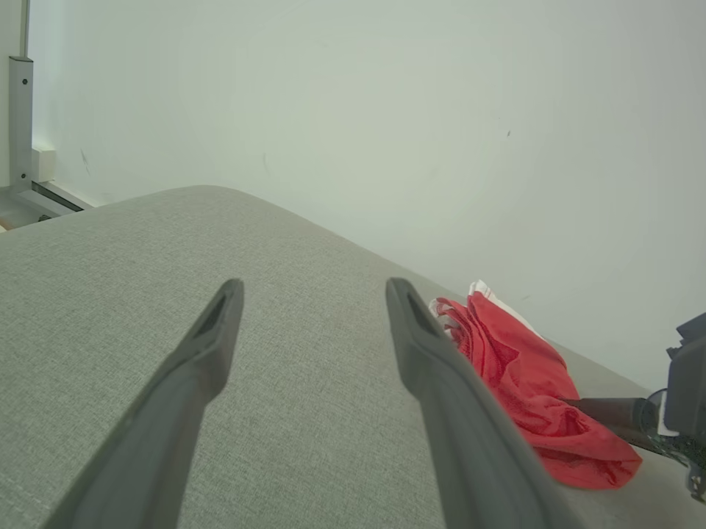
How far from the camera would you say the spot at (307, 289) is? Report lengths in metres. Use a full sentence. In this image, the depth of the spot at (307, 289) is roughly 0.376 metres.
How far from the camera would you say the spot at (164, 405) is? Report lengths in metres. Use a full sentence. In this image, the depth of the spot at (164, 405) is roughly 0.059 metres.
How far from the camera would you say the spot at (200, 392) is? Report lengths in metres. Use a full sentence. In this image, the depth of the spot at (200, 392) is roughly 0.070 metres.
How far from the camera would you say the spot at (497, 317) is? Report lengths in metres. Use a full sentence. In this image, the depth of the spot at (497, 317) is roughly 0.368 metres.
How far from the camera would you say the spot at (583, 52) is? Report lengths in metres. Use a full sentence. In this image, the depth of the spot at (583, 52) is roughly 0.594 metres.
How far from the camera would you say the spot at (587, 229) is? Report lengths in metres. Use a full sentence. In this image, the depth of the spot at (587, 229) is roughly 0.670 metres.
